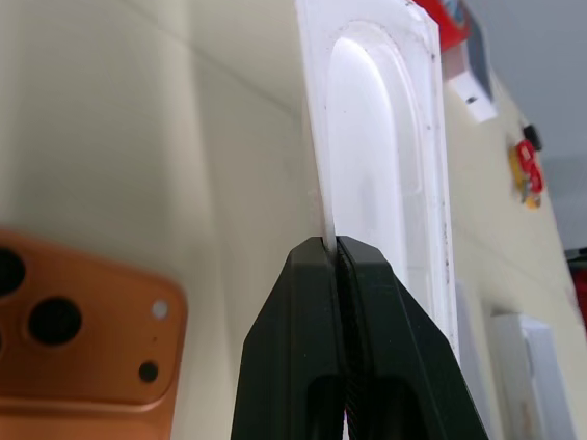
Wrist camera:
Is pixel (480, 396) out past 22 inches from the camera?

No

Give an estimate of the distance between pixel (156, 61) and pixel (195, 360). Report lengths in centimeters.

Looks like 13.4 centimeters.

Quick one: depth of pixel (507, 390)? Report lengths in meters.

About 0.360 meters.

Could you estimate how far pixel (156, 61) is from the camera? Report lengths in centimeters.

18.7 centimeters or so.

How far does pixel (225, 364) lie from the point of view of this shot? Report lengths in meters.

Around 0.171 meters.

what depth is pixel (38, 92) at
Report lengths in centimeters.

I'd say 14.4 centimeters.

